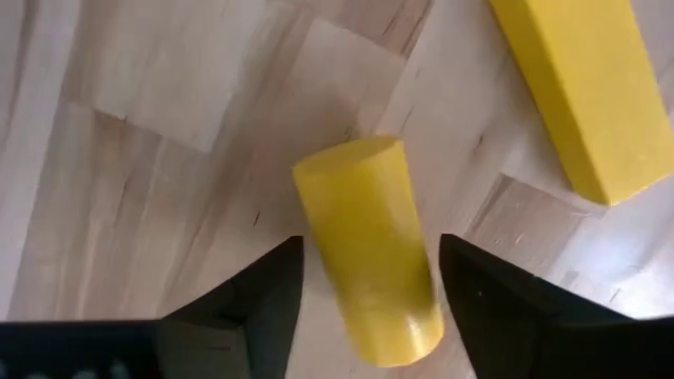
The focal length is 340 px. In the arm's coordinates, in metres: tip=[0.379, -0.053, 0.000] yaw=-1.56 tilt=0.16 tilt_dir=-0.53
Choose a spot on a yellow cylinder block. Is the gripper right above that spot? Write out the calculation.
Yellow cylinder block: pixel (369, 253)
Going straight down, the gripper lands at: (375, 248)
Offset right in the picture ≈ -0.006 m
Offset up in the picture ≈ 0.009 m
Picture right, in the arm's axes = (cos(yaw), sin(yaw)) = (cos(-1.56), sin(-1.56)) = (0.011, -1.000)
Picture up, in the arm's axes = (-sin(yaw), cos(yaw)) = (1.000, 0.011)
Move = offset right × picture right + offset up × picture up = -0.006 × (0.011, -1.000) + 0.009 × (1.000, 0.011) = (0.009, 0.006) m
Target = tip + move = (0.379, -0.053) + (0.009, 0.006) = (0.388, -0.047) m
Length of the move = √(0.009² + 0.006²) = 0.011 m
Lined up (within 0.02 m)? 0.011 < 0.02, so yes
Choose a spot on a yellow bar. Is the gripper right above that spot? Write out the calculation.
Yellow bar: pixel (574, 96)
Going straight down, the gripper lands at: (375, 248)
Offset right in the picture ≈ 0.055 m
Offset up in the picture ≈ 0.047 m
Picture right, in the arm's axes = (cos(yaw), sin(yaw)) = (cos(-1.56), sin(-1.56)) = (0.011, -1.000)
Picture up, in the arm's axes = (-sin(yaw), cos(yaw)) = (1.000, 0.011)
Move = offset right × picture right + offset up × picture up = 0.055 × (0.011, -1.000) + 0.047 × (1.000, 0.011) = (0.048, -0.054) m
Target = tip + move = (0.379, -0.053) + (0.048, -0.054) = (0.427, -0.107) m
Length of the move = √(0.048² + (-0.054)²) = 0.072 m
Lined up (within 0.02 m)? 0.072 ≥ 0.02, so no
